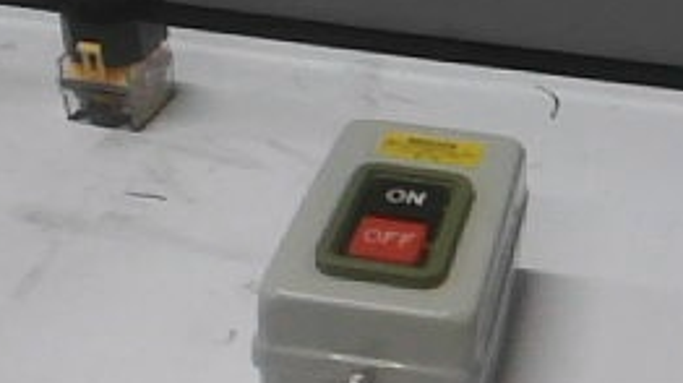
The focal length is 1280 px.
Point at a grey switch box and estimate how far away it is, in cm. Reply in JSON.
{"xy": [389, 280], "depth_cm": 31.6}
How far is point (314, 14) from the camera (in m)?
0.539
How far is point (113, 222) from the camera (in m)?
0.420
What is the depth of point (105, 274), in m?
0.397
